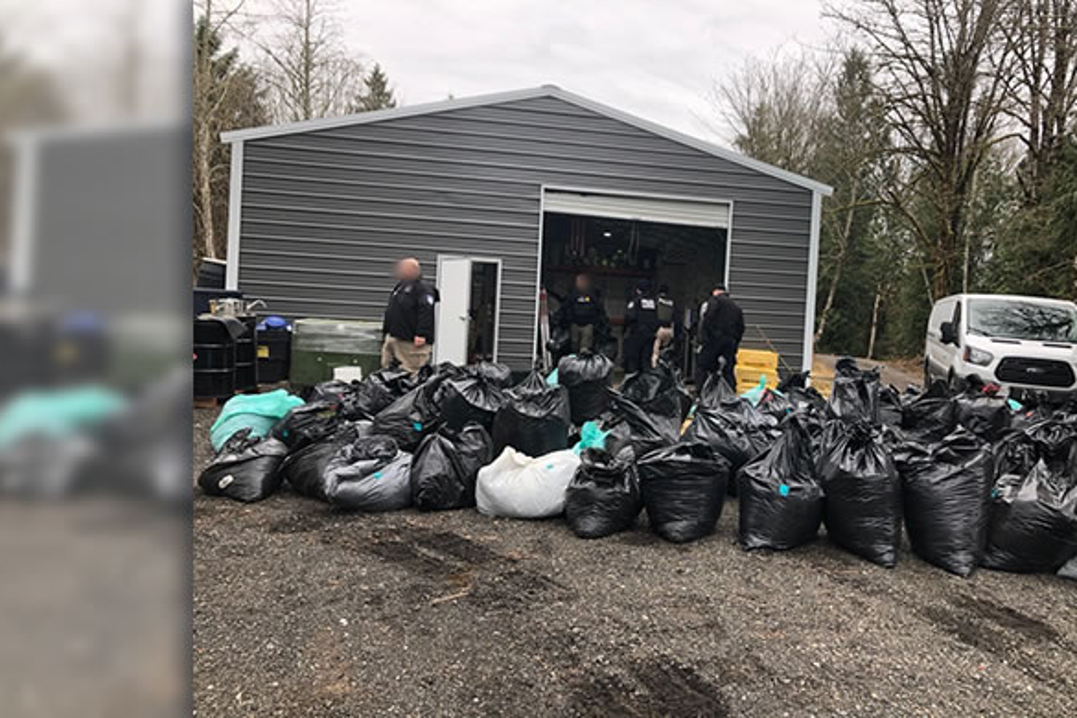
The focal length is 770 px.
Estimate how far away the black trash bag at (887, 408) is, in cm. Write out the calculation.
Endpoints: (888, 384), (889, 426)
True size ≈ 35.0 cm
Apparent size = √((889 − 888)² + (426 − 384)²) = 42 px
Depth = focal length × true size / apparent size = 770 × 35.0 / 42 = 641.7 cm
